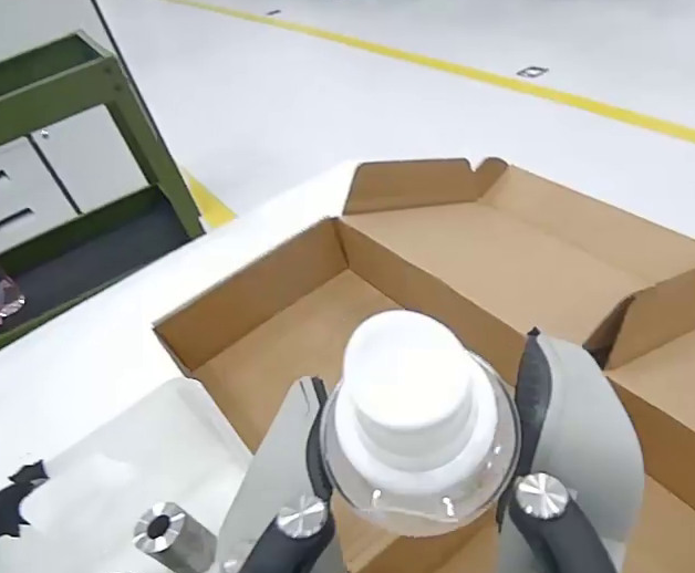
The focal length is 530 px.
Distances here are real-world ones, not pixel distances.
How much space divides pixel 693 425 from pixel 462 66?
100.81 inches

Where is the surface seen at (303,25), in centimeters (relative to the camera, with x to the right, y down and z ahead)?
(-27.5, -161.9, 367.9)

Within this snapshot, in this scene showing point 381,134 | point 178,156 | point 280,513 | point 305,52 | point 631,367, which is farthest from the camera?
point 305,52

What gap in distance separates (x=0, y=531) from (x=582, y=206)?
23.22 inches

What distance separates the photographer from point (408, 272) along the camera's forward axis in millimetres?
492

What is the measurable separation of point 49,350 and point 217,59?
128.75 inches

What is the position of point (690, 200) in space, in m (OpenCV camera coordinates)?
(0.972, -0.265, 1.438)

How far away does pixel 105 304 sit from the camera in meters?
0.698

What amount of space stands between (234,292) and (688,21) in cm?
272.0

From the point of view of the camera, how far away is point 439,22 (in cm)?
311.0

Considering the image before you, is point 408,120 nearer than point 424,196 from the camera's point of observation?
No

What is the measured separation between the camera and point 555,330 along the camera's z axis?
382mm

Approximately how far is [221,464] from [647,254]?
446mm

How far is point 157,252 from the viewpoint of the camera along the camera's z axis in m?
1.132

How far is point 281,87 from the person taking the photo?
2.929m

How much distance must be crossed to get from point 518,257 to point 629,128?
1598mm

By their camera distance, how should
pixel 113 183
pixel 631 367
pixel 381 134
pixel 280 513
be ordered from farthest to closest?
pixel 381 134
pixel 113 183
pixel 631 367
pixel 280 513

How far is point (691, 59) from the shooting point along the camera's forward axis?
6.754 feet

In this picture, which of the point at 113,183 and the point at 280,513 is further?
the point at 113,183

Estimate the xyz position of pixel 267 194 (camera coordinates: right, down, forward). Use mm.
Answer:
(-302, -333, 2114)

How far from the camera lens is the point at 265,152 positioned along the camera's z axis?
2.394 meters

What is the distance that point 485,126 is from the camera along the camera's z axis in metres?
2.081

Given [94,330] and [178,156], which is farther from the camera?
[178,156]
